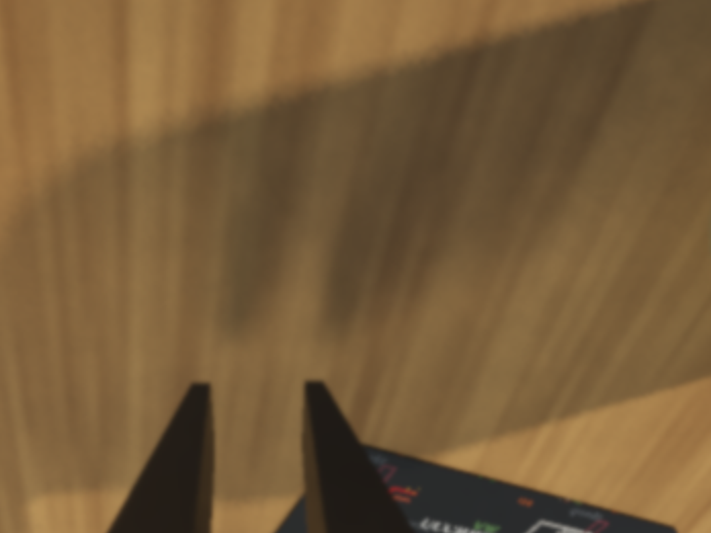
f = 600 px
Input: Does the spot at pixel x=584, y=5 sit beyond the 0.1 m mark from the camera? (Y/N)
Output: N
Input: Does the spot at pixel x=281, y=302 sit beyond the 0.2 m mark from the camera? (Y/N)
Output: N
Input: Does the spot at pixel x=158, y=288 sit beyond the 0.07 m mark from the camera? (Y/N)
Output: Y
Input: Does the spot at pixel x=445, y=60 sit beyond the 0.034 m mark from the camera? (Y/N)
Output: Y
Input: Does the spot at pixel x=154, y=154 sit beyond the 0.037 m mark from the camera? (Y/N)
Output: Y
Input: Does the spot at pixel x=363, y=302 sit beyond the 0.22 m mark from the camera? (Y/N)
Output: N
